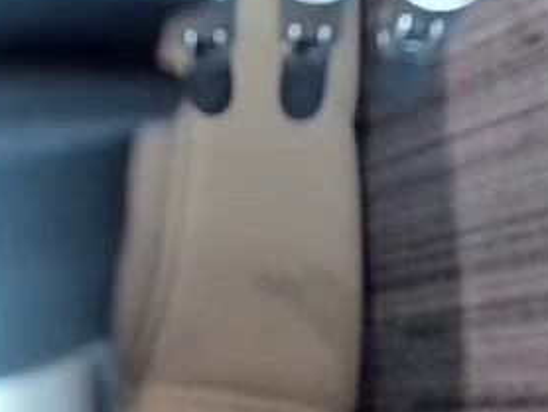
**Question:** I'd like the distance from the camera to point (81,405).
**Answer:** about 71mm

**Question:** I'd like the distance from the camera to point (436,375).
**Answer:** about 336mm

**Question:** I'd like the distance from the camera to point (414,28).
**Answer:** about 134mm

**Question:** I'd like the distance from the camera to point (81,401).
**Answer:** about 71mm

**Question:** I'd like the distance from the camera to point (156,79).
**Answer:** about 64mm

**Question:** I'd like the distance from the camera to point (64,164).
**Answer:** about 61mm

